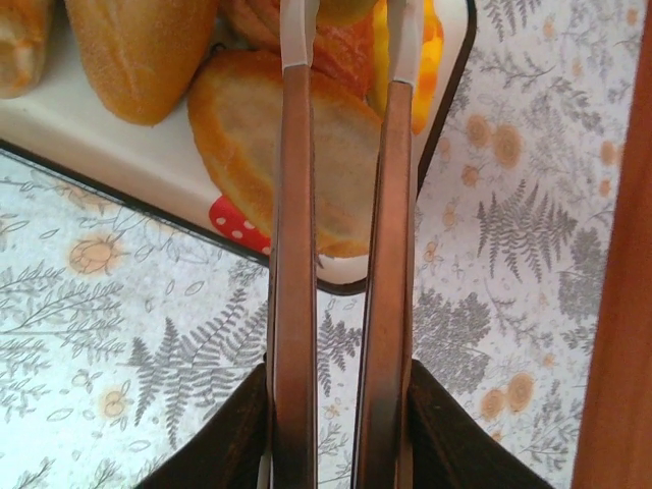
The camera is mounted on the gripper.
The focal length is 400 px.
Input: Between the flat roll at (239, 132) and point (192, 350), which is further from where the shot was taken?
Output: Point (192, 350), by depth.
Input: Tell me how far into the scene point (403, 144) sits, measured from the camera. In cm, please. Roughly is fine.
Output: Roughly 9 cm.
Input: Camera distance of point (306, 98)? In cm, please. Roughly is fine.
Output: Close to 9 cm.
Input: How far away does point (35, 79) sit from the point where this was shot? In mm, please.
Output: It's about 169 mm away.
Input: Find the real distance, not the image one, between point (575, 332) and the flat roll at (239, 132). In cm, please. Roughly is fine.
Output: About 42 cm apart.
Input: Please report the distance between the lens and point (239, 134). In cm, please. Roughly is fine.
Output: Point (239, 134) sits about 19 cm away.
